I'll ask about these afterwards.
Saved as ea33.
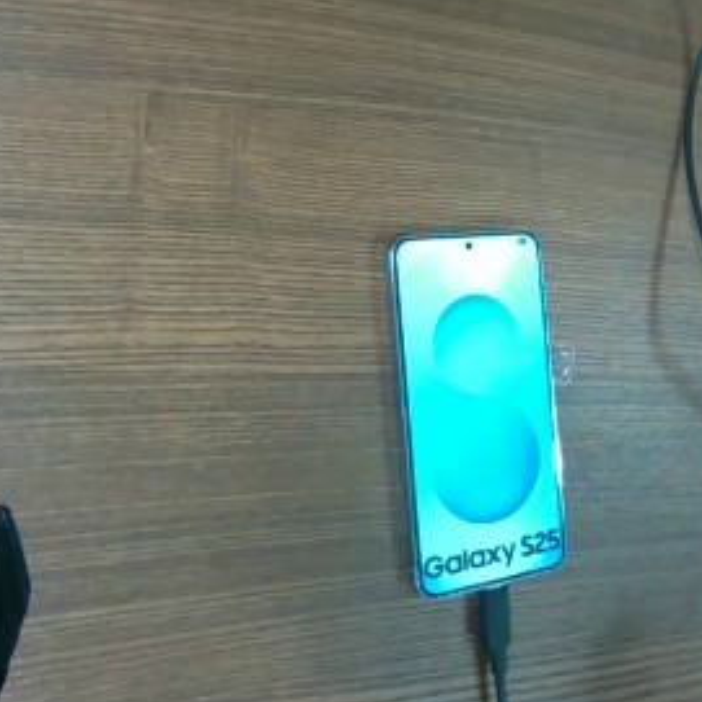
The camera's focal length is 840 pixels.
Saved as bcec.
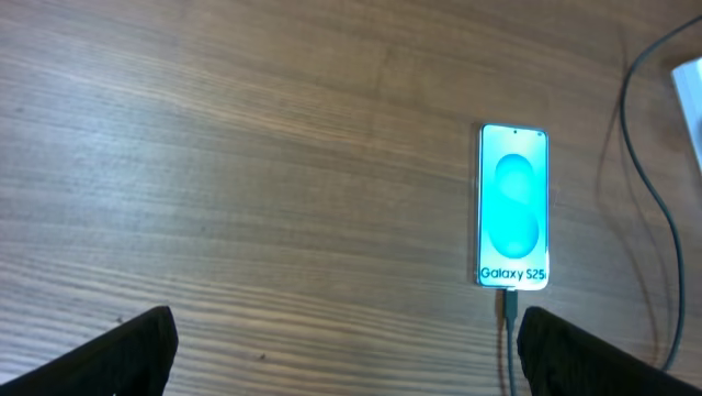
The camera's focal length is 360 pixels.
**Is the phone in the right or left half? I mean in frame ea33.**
Right.

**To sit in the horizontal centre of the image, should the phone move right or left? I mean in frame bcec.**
Left.

